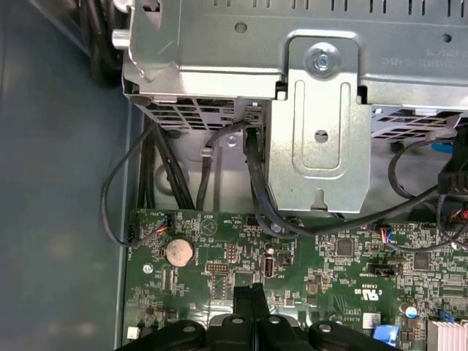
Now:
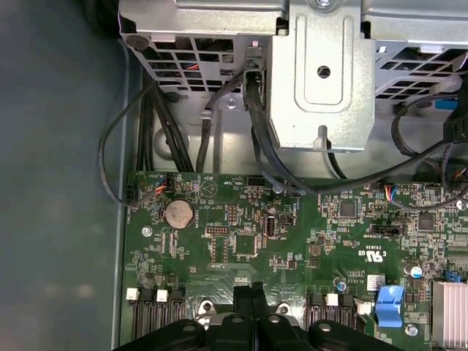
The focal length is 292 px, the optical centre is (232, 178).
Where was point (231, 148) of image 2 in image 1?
[231, 185]
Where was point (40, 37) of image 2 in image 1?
[47, 107]
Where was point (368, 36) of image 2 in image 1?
[365, 102]
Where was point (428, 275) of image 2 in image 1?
[423, 313]
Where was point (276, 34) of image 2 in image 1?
[275, 98]
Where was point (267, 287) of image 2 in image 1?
hidden
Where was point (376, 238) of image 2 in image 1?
[372, 276]
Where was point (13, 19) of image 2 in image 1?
[22, 98]
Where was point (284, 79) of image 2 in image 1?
[282, 143]
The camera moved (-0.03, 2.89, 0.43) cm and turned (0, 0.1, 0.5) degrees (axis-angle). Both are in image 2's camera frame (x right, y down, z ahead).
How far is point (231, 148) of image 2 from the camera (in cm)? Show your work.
Match in image 1: (231, 185)
Lens distortion: small
Without the rotation = (231, 185) rotated by (0, -0.1, -0.5) degrees = (231, 185)
Parallax in y = 185 - 148 = 37 px
Pixels from centre = 185 - 178 = 7 px
Depth = (focal length * move down - pixels from centre * move ahead) / parallax = (292 * 2.89 - 7 * 0.43) / 37 = (843.88 - 3.01) / 37 = 840.87 / 37 = 22.7 cm
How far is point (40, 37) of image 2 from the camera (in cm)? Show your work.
Match in image 1: (47, 107)
Lens distortion: small
Without the rotation = (47, 107) rotated by (0, -0.1, -0.5) degrees = (46, 109)
Parallax in y = 109 - 37 = 72 px
Pixels from centre = 109 - 178 = -69 px
Depth = (focal length * move down - pixels from centre * move ahead) / parallax = (292 * 2.89 - (-69) * 0.43) / 72 = (843.88 - (-29.67)) / 72 = 873.55 / 72 = 12.1 cm
